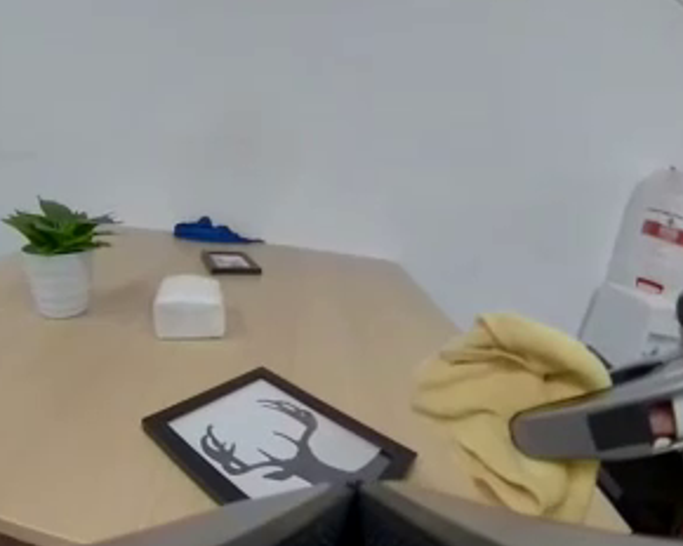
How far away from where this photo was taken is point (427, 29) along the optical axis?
990 millimetres

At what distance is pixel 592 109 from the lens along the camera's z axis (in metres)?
1.07

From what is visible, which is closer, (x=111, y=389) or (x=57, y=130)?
(x=111, y=389)

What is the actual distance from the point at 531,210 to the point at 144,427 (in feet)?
4.16

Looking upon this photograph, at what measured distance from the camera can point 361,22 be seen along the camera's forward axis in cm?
97.5

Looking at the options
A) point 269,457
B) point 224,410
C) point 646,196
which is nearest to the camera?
point 269,457

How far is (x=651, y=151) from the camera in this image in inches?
44.11

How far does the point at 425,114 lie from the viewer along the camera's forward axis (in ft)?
3.47

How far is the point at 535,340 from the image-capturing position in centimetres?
17.4

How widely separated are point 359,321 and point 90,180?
40.60 inches

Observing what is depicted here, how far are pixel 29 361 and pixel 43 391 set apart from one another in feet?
0.23

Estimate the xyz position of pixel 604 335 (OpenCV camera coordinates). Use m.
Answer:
(0.988, 0.213, 1.138)

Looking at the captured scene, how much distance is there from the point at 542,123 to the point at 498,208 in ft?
1.10

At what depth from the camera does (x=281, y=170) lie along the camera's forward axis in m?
1.07

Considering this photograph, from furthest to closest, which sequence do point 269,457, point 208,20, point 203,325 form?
1. point 208,20
2. point 203,325
3. point 269,457

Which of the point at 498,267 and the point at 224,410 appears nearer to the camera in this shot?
the point at 224,410

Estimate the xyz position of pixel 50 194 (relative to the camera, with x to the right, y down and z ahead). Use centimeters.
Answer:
(-99.3, -29.6, 102.0)

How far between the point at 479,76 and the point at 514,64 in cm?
14.0

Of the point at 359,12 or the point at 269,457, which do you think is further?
the point at 359,12

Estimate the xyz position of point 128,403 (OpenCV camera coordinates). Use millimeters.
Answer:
(-209, 123, 299)

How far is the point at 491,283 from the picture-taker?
120.9 cm

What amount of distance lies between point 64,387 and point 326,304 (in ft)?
1.48

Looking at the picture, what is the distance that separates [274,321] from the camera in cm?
54.7
